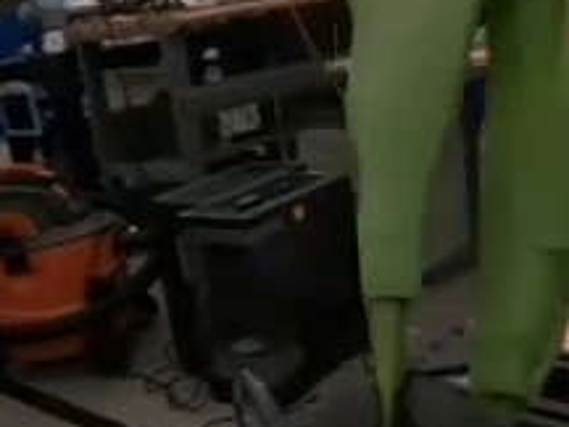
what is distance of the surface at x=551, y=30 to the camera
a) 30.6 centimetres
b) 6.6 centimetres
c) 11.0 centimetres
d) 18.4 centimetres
c
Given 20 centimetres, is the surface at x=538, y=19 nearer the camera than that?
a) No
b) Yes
b
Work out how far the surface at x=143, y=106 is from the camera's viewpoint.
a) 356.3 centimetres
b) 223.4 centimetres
a
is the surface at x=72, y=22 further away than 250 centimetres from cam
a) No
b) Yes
b
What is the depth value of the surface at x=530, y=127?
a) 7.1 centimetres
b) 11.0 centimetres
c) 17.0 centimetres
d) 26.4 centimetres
b
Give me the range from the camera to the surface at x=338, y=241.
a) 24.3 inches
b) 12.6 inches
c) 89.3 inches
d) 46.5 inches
c
